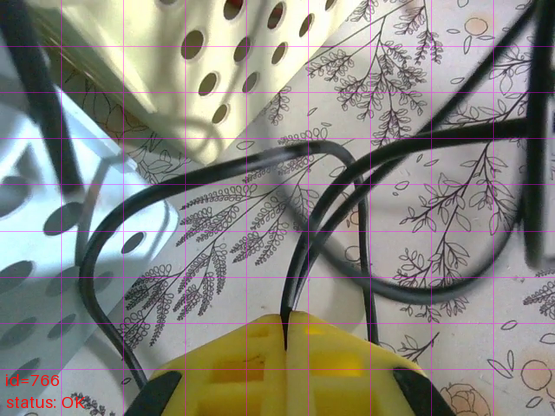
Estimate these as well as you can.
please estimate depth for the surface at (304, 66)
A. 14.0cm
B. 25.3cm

A

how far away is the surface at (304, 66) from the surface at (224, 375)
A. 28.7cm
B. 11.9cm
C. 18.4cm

B

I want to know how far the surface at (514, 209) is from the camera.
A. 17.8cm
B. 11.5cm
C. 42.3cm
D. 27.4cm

B

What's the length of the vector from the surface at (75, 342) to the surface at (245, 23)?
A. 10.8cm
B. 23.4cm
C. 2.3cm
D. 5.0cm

A

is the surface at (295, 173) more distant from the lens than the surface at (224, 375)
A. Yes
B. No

A

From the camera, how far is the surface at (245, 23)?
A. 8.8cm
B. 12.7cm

A

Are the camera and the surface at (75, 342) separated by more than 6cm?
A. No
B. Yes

B

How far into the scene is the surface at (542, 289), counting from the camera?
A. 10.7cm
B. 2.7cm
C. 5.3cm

A

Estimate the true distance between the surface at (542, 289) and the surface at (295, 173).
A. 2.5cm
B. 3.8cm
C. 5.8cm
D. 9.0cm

D

